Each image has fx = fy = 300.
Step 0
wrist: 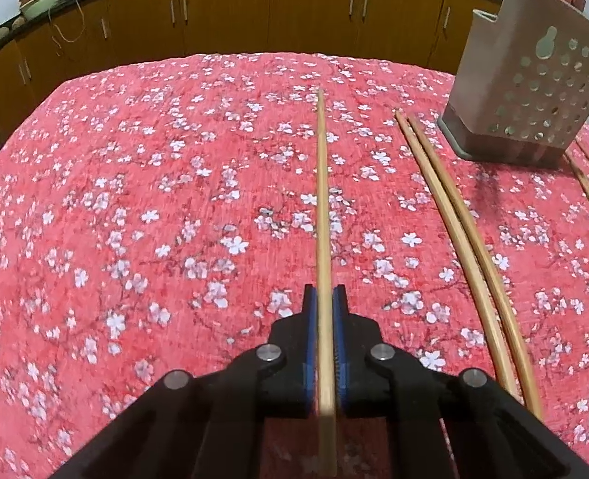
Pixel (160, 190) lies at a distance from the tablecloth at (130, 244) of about 4.1 centimeters.
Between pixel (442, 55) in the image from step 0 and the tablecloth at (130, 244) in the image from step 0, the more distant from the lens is pixel (442, 55) in the image from step 0.
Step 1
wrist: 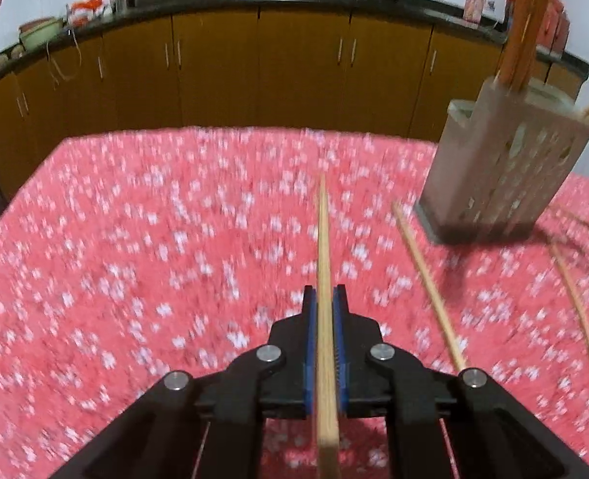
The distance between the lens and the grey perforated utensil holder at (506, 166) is 17.3 centimeters.
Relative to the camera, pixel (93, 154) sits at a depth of 31.6 centimeters.
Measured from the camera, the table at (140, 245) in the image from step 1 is 22.4 centimeters away.
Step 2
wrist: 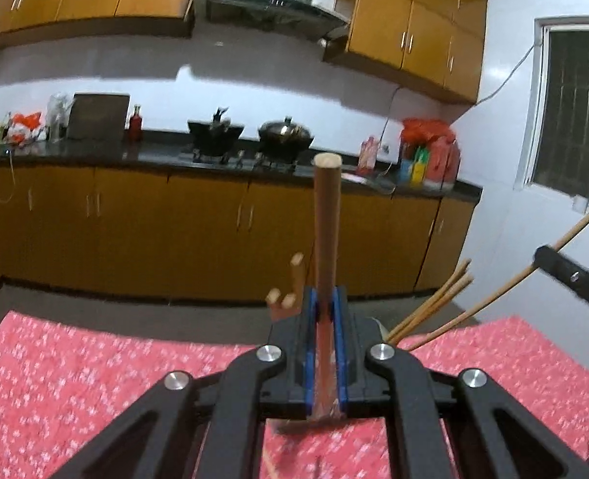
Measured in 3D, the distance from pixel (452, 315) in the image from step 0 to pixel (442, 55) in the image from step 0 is 144.7 centimeters.
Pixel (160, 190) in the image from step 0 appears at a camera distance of 17.0 centimeters.
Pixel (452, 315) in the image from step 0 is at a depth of 12.6 centimeters.
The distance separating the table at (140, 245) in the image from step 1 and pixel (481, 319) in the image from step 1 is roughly 27.1 centimeters.
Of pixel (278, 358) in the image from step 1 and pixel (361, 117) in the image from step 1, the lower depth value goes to pixel (278, 358) in the image from step 1.
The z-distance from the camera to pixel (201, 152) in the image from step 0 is 19.1 centimeters.
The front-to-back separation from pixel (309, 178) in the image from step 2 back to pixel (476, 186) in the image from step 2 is 38.5 centimeters.
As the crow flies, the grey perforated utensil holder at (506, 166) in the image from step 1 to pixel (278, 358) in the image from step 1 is 20.3 centimeters.
